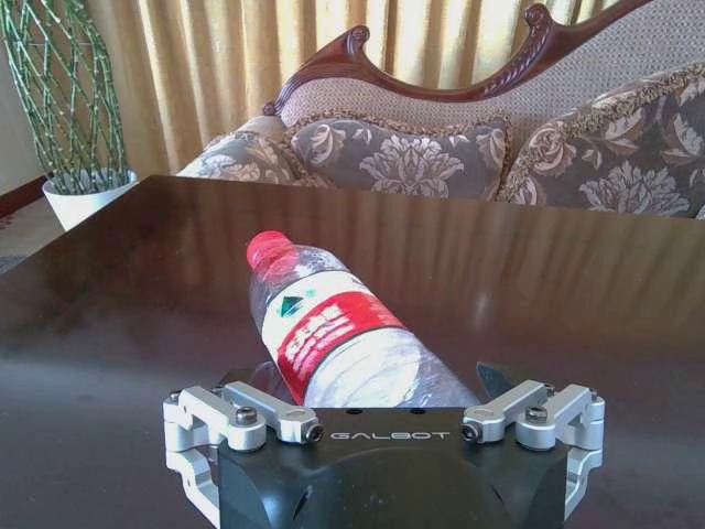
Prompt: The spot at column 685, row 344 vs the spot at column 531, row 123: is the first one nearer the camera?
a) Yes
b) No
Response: a

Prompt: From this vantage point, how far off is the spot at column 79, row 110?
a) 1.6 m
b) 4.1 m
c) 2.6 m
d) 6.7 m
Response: a

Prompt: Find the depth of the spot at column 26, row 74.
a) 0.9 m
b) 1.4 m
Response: b

